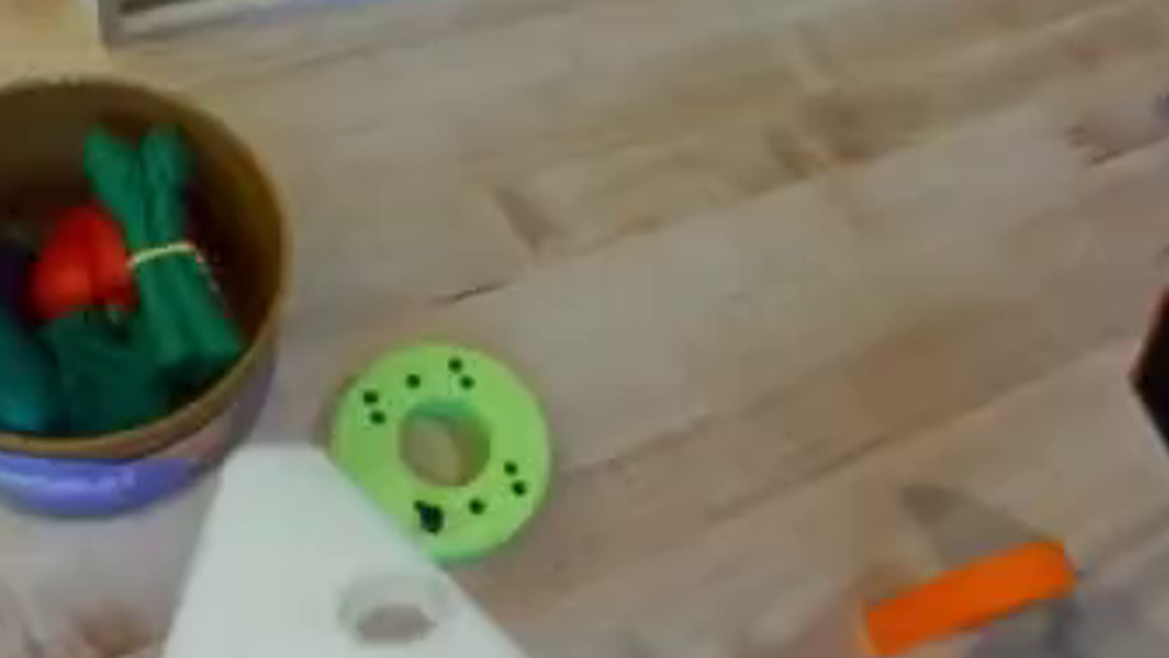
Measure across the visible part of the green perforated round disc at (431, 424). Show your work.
Real size: about 8.8 cm
Edges: (371, 364), (526, 519)
Size in pixels = sqrt((526 - 371)^2 + (519 - 364)^2) = 219 px
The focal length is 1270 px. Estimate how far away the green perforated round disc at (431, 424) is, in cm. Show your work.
Distance from the camera = focal length * real size / size in pixels = 1270 * 8.8 / 219 = 51.0 cm
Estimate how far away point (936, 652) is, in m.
0.536
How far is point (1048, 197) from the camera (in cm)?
67.5
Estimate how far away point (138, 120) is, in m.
0.458
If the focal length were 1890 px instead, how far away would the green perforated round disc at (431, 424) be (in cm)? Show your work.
Distance from the camera = focal length * real size / size in pixels = 1890 * 8.8 / 219 = 75.9 cm
